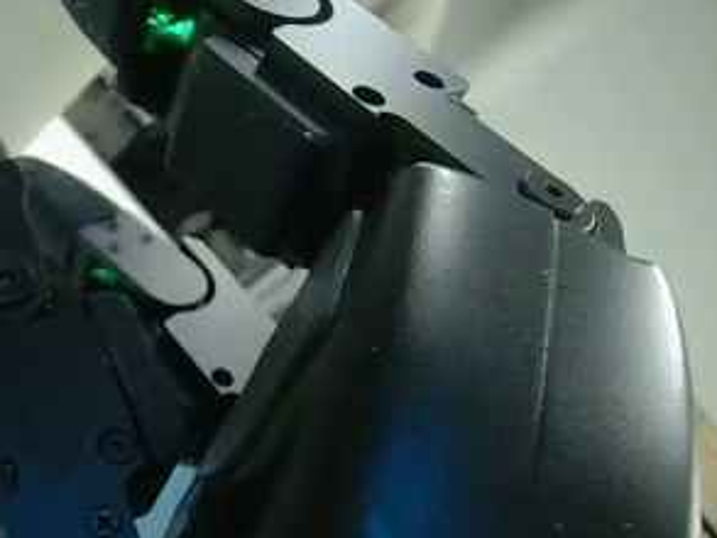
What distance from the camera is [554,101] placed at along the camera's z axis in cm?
388.1

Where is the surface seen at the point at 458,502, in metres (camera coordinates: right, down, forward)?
(0.007, 0.018, 0.057)

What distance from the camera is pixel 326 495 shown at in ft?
0.184

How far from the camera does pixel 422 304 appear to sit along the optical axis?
66 mm

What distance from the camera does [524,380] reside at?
0.218 feet

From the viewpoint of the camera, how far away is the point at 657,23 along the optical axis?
12.573 ft

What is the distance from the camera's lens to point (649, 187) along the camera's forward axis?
150.03 inches

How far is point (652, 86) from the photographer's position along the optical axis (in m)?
3.829

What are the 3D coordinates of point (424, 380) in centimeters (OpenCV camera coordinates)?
(0.5, 0.9, 6.2)

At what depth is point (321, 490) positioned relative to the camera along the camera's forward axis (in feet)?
0.184

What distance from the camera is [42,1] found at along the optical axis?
0.630ft

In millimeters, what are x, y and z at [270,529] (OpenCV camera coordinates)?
(-7, 20, 57)
